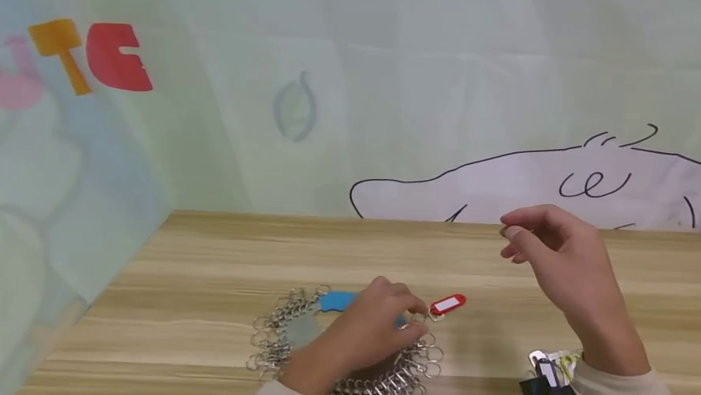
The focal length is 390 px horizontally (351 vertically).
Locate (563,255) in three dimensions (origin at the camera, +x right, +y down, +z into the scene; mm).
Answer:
(174, 53, 295)

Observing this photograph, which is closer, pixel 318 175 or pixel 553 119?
pixel 553 119

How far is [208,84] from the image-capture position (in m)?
0.576

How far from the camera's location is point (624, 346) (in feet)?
0.852

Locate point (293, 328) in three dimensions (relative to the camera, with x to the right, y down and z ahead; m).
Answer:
(-0.073, 0.192, 0.530)

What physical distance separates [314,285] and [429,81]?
36.6cm

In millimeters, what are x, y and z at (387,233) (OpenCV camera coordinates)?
(64, 68, 662)

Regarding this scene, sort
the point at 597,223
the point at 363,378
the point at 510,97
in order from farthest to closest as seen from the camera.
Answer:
the point at 597,223, the point at 510,97, the point at 363,378

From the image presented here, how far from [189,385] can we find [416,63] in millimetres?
518

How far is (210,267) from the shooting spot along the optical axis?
2.073 ft

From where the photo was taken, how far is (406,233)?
0.656 meters

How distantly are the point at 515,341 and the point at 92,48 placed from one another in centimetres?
69.8

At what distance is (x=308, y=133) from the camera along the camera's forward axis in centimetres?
60.3

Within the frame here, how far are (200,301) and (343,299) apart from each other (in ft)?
0.649

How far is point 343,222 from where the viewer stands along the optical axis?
2.287 feet

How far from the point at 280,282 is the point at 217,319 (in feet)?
0.311

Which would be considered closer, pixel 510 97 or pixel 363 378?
pixel 363 378

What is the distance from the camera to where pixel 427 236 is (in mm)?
650

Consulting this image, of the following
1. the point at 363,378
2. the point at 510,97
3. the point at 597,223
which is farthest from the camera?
the point at 597,223

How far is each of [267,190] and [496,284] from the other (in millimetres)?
414

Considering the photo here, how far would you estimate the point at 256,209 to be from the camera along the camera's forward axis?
2.366 ft

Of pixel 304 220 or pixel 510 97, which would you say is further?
pixel 304 220

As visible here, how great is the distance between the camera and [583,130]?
0.532 meters
